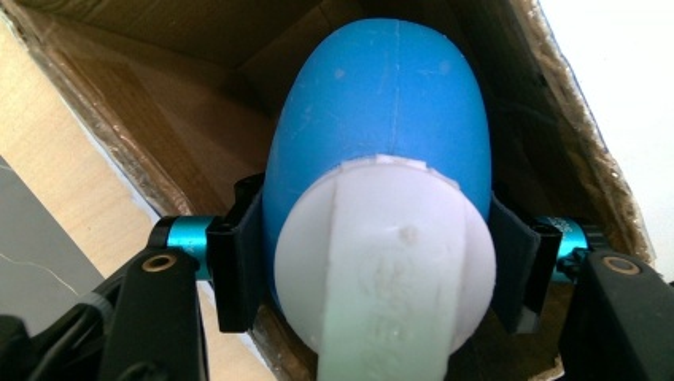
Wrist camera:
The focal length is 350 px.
Operator: Estimate the distance from the camera to the surface at (108,146). Answer in meters.
Robot: approximately 0.082 meters
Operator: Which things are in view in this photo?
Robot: A blue and white container, a cardboard box and gripper jaws.
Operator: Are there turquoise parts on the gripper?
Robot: Yes, the gripper has shiny turquoise parts on both sides.
Operator: Determine the distance from the surface at (240,54) to the surface at (251,73). Answer in meters.
Robot: approximately 0.023 meters
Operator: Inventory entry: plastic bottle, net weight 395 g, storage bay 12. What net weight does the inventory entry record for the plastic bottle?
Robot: 395 g
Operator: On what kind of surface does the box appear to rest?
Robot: It appears to rest on a light, wood-coloured surface.
